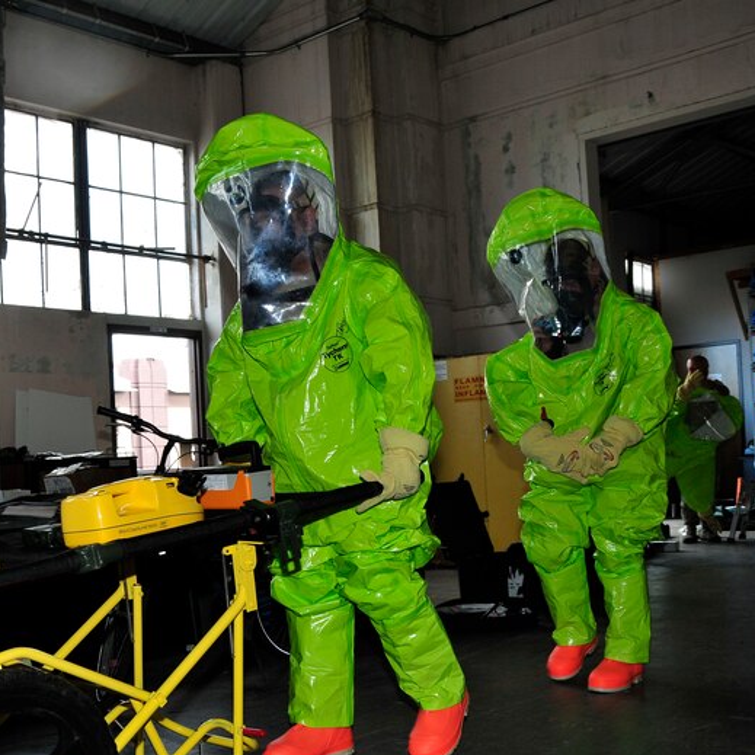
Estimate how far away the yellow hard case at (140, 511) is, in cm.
202.5
